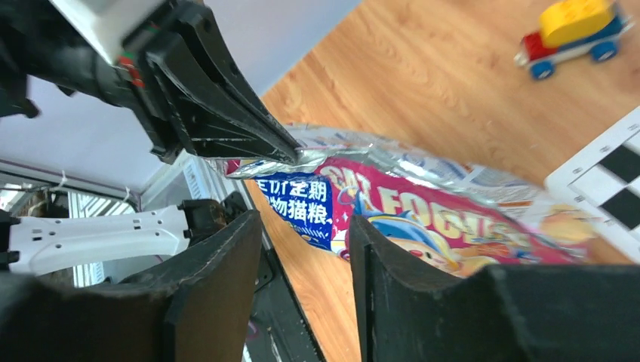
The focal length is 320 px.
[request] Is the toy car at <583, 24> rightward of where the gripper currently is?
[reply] yes
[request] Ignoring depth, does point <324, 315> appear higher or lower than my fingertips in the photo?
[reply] lower
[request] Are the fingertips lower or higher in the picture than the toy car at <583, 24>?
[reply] lower
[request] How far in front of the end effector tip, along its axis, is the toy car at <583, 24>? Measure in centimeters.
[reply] 28.7 centimeters
